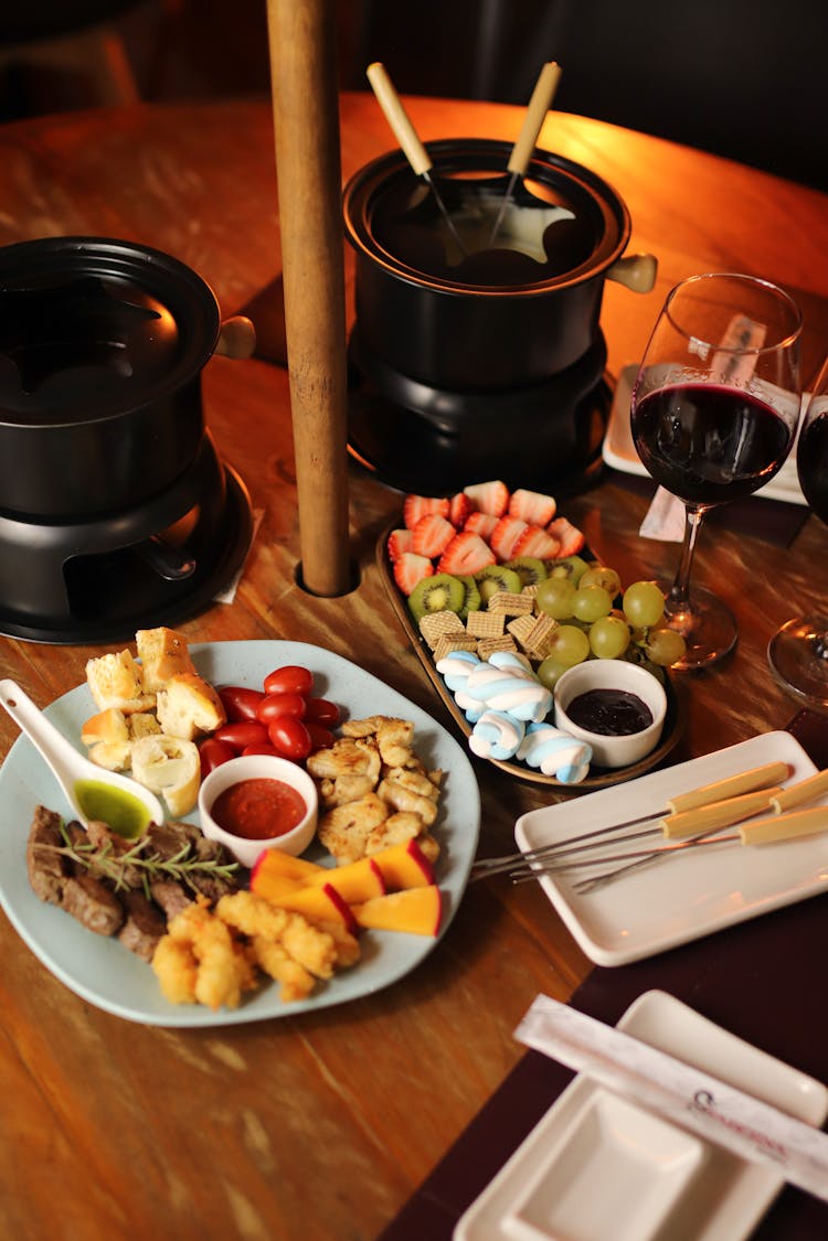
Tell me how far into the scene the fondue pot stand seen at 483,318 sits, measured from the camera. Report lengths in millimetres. The distance between the lens and the fondue pot stand seen at 483,318 is 1036mm.
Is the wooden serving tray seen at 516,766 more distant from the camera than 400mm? Yes
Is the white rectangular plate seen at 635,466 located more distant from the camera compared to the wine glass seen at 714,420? Yes
